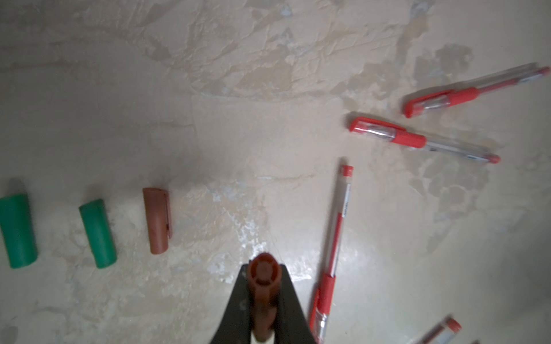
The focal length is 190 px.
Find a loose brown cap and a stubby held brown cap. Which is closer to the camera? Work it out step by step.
Loose brown cap: at (156, 220), depth ≈ 12.9 cm
Stubby held brown cap: at (263, 297), depth ≈ 7.0 cm
Depths: 7.0 < 12.9
Closer to the camera: stubby held brown cap
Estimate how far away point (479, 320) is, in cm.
20.1
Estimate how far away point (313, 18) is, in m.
0.144
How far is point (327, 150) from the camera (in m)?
0.154
